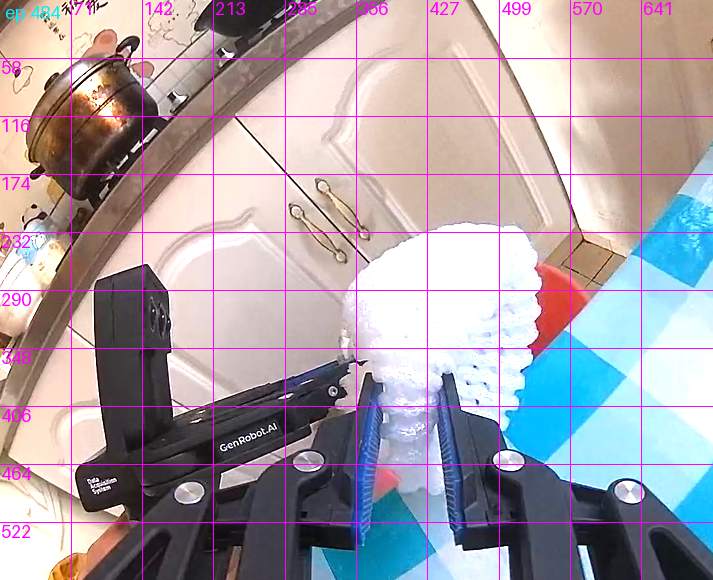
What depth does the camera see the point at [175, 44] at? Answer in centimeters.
approx. 78.9 cm
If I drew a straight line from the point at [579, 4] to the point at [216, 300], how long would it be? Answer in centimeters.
approx. 66.4 cm
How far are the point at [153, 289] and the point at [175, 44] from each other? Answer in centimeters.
approx. 93.6 cm
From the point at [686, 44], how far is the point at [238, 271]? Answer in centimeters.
approx. 67.1 cm
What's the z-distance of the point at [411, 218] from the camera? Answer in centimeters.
approx. 64.4 cm
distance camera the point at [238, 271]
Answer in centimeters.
approx. 57.8 cm
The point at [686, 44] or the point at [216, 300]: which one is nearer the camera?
the point at [686, 44]
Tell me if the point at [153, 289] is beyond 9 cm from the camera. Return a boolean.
true
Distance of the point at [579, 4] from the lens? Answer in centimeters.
approx. 34.5 cm
